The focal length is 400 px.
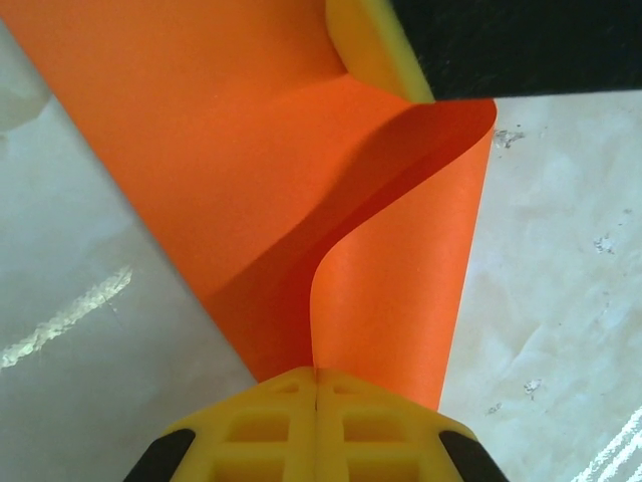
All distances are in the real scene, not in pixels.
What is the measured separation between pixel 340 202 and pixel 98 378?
0.236 feet

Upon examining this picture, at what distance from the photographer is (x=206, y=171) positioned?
0.309 feet

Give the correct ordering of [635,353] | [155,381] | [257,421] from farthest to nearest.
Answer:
[635,353]
[155,381]
[257,421]

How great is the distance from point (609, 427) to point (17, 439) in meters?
0.182

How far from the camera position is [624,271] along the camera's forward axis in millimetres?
139

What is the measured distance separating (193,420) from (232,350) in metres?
0.033

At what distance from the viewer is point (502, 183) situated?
12.1cm

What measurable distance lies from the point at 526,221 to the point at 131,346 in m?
0.119

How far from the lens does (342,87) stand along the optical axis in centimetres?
10.3

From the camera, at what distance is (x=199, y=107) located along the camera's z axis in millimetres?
93

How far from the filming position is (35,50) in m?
0.082

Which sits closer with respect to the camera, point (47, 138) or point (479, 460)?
point (479, 460)

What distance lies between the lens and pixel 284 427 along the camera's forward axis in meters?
0.071

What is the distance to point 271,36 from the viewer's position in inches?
3.81

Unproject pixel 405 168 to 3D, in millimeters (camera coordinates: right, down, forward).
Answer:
(25, -21, 110)

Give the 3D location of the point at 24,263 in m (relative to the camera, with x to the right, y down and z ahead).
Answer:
(-0.062, 0.004, 0.084)

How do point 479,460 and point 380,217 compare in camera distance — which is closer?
point 479,460

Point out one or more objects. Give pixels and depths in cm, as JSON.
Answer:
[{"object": "sheet", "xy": [251, 171], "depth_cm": 9.7}]
